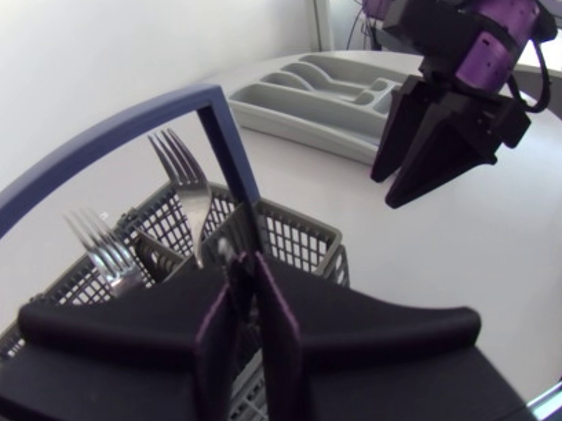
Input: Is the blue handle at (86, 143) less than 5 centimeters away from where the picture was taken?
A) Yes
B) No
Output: B
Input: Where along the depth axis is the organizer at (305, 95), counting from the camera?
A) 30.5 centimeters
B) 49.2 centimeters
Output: B
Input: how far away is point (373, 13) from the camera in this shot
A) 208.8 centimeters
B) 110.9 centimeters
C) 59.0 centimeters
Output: B
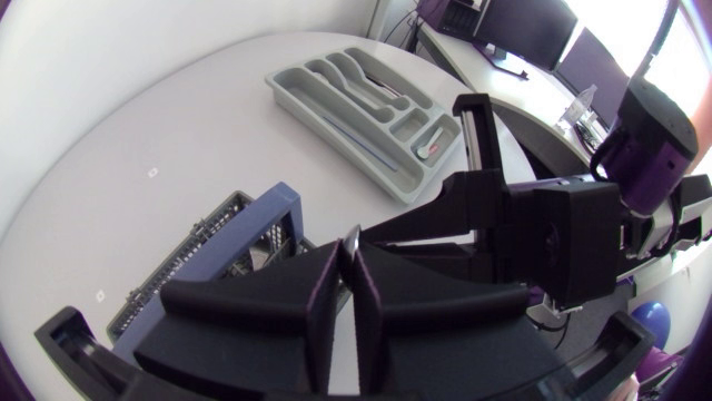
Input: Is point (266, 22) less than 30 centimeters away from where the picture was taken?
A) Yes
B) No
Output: B
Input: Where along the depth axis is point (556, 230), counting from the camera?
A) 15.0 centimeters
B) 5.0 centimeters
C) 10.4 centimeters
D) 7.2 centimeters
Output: D
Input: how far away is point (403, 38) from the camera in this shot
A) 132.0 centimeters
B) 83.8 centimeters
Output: A
